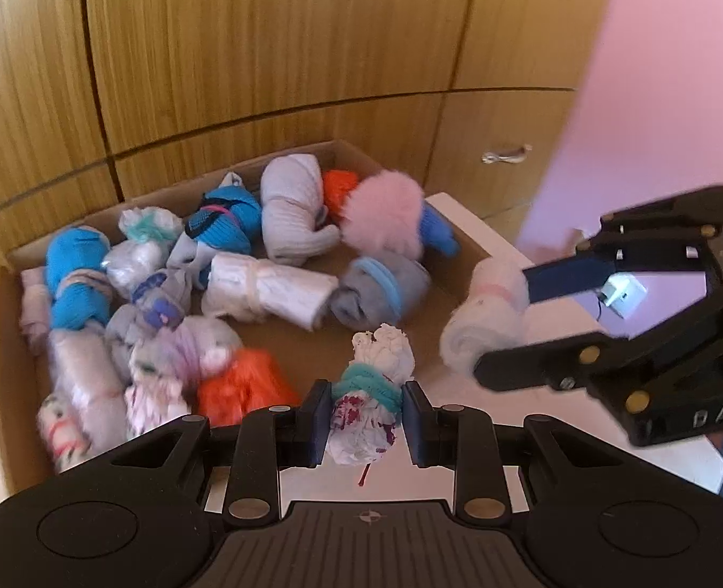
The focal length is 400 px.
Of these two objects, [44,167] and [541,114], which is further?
[541,114]

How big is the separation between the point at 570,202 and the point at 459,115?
34.3cm

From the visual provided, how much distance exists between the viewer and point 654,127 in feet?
1.457

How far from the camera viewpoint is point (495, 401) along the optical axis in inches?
9.31

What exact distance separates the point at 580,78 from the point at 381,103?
0.388 metres

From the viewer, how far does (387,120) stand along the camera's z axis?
36.3 cm

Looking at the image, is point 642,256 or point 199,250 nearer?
point 642,256

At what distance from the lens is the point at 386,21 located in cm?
27.6

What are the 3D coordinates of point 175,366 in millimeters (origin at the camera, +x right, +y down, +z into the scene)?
(-94, 36, 184)

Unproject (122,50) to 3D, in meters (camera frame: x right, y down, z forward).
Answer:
(-0.154, -0.156, 0.184)

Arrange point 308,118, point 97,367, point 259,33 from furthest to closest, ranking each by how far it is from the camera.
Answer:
point 308,118 > point 259,33 > point 97,367

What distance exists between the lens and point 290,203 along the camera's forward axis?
27.9cm

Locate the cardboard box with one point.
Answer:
(13, 365)

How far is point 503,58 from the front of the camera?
1.239 ft

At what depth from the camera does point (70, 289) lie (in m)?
0.206

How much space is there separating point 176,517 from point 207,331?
0.159m

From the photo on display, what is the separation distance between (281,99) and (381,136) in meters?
0.123

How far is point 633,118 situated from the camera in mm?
467
